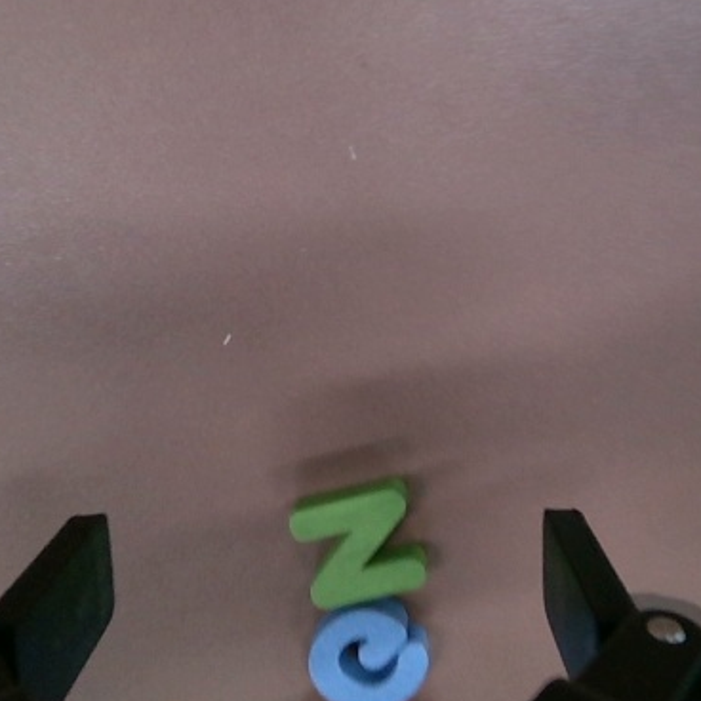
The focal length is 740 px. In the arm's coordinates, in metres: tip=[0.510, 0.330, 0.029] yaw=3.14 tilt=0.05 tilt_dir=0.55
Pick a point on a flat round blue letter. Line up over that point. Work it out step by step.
Flat round blue letter: pixel (366, 654)
Spot straight below the gripper: (340, 457)
Offset right in the picture ≈ 0.006 m
Offset up in the picture ≈ -0.056 m
Picture right, in the arm's axes = (cos(yaw), sin(yaw)) = (cos(3.14), sin(3.14)) = (-1.000, 0.002)
Picture up, in the arm's axes = (-sin(yaw), cos(yaw)) = (-0.002, -1.000)
Move = offset right × picture right + offset up × picture up = 0.006 × (-1.000, 0.002) + (-0.056) × (-0.002, -1.000) = (-0.006, 0.056) m
Goal = tip + move = (0.510, 0.330) + (-0.006, 0.056) = (0.504, 0.386) m
Length of the move = √((-0.006)² + 0.056²) = 0.056 m
Lined up to begin with (within 0.02 m)? 0.056 ≥ 0.02, so no
